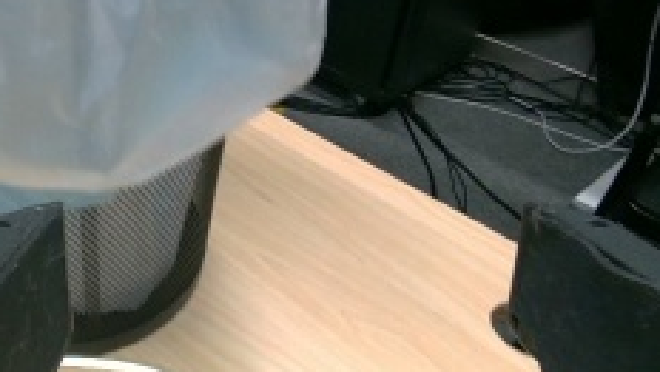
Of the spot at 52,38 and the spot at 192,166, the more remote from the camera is the spot at 192,166.
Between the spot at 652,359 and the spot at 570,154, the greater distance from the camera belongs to the spot at 570,154.
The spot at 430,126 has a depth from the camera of two hundred four centimetres.
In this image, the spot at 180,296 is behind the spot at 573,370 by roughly thirty-one centimetres.
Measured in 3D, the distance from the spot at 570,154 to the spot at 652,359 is two hundred nine centimetres.
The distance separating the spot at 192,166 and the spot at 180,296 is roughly ten centimetres.
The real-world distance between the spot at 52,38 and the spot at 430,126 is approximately one hundred eighty-nine centimetres.
